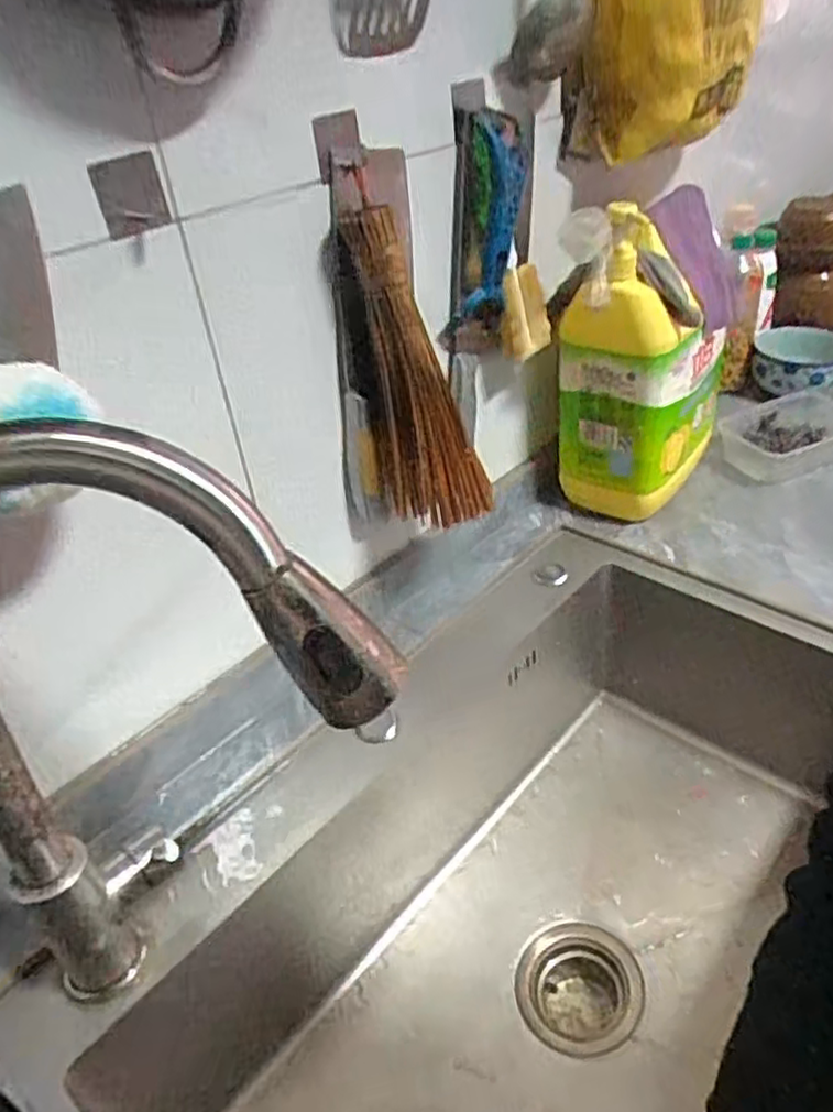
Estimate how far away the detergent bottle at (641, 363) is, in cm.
86.9
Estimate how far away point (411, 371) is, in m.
0.627
